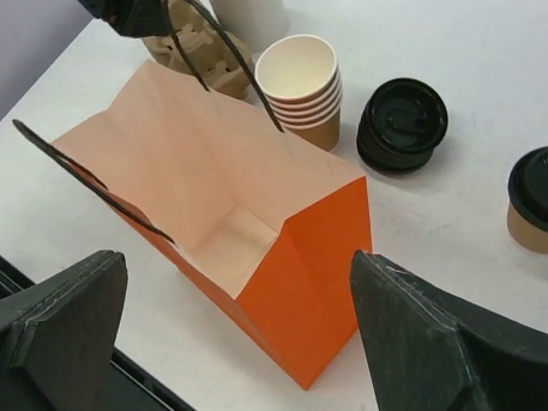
[request] Distance of the surface at (x=317, y=392) from the lens? (Unit: centimeters) Just the number.
[reply] 48.6
[request] Check whether the distance from the camera to the surface at (x=47, y=261) is below 100cm.
[reply] yes
[request] Under 90cm from the camera, the surface at (x=344, y=46)?
[reply] yes
